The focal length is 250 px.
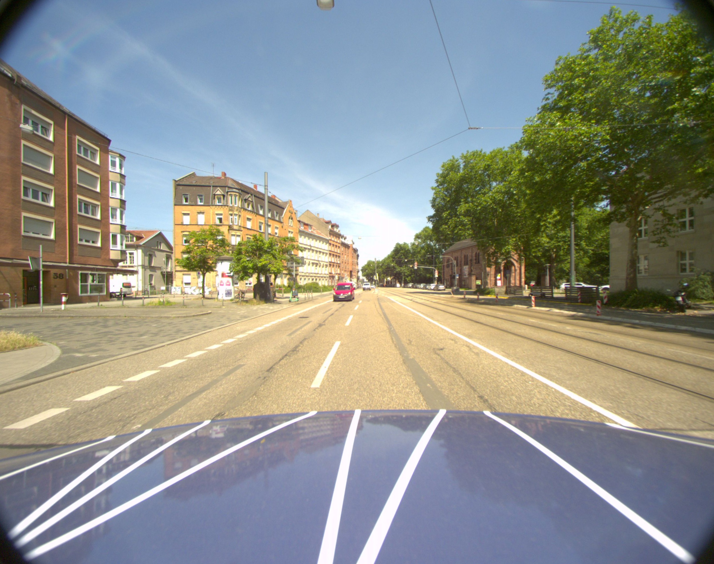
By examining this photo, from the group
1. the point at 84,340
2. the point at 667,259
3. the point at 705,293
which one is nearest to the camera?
the point at 84,340

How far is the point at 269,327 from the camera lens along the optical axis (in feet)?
33.9

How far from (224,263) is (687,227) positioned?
39.2 meters

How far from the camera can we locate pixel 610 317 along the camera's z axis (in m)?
11.7

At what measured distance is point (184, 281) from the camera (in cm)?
4187

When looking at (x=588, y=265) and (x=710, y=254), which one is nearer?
(x=710, y=254)

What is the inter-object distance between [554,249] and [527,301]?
44.1m

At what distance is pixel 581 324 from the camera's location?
379 inches

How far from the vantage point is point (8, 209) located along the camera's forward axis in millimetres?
17801

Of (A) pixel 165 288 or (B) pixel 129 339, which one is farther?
(A) pixel 165 288

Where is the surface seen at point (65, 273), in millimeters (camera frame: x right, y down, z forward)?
(-25142, -944, 21519)

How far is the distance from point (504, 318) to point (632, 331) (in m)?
3.92

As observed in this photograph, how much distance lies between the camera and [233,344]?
7.39m

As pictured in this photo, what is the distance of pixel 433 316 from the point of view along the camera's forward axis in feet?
40.2

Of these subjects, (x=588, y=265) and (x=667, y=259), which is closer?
(x=667, y=259)

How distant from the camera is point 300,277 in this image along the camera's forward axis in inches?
2367

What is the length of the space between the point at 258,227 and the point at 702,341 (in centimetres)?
5080

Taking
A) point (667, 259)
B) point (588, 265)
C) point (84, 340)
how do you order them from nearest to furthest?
point (84, 340)
point (667, 259)
point (588, 265)

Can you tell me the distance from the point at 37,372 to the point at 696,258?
36783 millimetres

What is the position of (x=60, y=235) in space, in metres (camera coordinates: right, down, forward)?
(-25.04, -4.13, 21.05)

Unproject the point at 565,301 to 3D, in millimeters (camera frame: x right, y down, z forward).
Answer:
(16944, 1354, 20561)

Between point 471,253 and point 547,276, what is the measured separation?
15115 mm

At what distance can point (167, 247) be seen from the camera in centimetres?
4719
